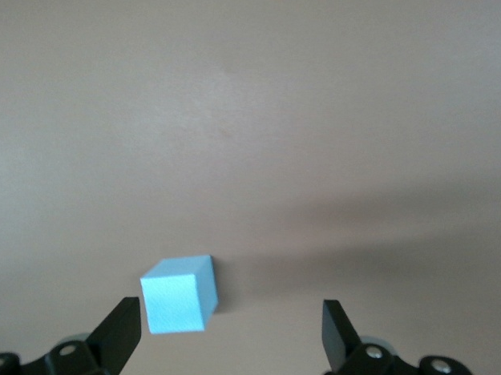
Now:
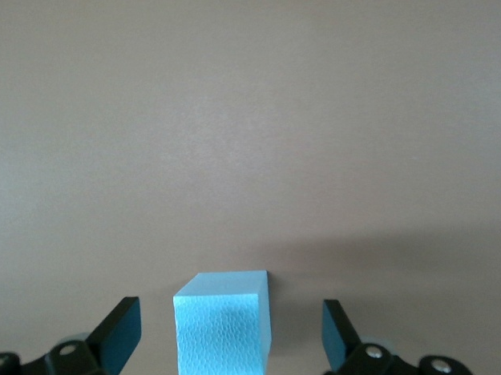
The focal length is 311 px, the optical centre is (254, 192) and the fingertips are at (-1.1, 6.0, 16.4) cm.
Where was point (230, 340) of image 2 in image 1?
[180, 304]
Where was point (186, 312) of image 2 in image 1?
[150, 288]
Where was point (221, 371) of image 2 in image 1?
[176, 324]
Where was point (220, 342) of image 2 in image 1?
[174, 306]
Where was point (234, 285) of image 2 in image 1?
[185, 268]
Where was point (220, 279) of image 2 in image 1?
[178, 263]
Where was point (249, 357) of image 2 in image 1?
[193, 315]
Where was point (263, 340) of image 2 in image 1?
[204, 303]
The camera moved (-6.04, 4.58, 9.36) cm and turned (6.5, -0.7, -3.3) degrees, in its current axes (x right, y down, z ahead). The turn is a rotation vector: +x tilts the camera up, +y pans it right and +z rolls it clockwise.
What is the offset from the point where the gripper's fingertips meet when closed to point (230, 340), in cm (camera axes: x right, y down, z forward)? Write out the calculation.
Same point in image 1: (180, 304)
Lens distortion: small
Corrected for the turn = (180, 304) rotated by (-6.5, 0.7, 3.3) degrees = (173, 341)
Parallax in x = 173 − 230 = -57 px
Pixels from centre = 173 − 254 = -81 px
Depth = (focal length × move right − pixels from centre × move ahead) ÷ parallax = (311 × (-6.04) − (-81) × 9.36) ÷ (-57) = (-1878.44 − (-758.16)) ÷ (-57) = -1120.28 ÷ (-57) = 19.7 cm
Right of the camera = (x − centre x) × depth ÷ focal length = (230 − 254) × 19.7 ÷ 311 = -1.5 cm
Down from the camera = (y − centre y) × depth ÷ focal length = (340 − 192) × 19.7 ÷ 311 = 9.4 cm
From the fingertips = (right, down, depth) − fingertips = (-1.5, 9.4, 19.7) − (-1.1, 6.0, 16.4) = (-0.4, 3.4, 3.3) cm
Between the fingers? no
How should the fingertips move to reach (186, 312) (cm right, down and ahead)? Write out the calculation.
Same point in image 1: (150, 288)
Lens distortion: small
Corrected for the turn = (150, 288) rotated by (-6.5, 0.7, 3.3) degrees = (143, 321)
Parallax in x = 143 − 186 = -43 px
Pixels from centre = 143 − 254 = -111 px
Depth = (focal length × move right − pixels from centre × move ahead) ÷ parallax = (311 × (-6.04) − (-111) × 9.36) ÷ (-43) = (-1878.44 − (-1038.96)) ÷ (-43) = -839.48 ÷ (-43) = 19.5 cm
Right of the camera = (x − centre x) × depth ÷ focal length = (186 − 254) × 19.5 ÷ 311 = -4.3 cm
Down from the camera = (y − centre y) × depth ÷ focal length = (312 − 192) × 19.5 ÷ 311 = 7.5 cm
From the fingertips = (right, down, depth) − fingertips = (-4.3, 7.5, 19.5) − (-1.1, 6.0, 16.4) = (-3.2, 1.5, 3.1) cm
Between the fingers? no
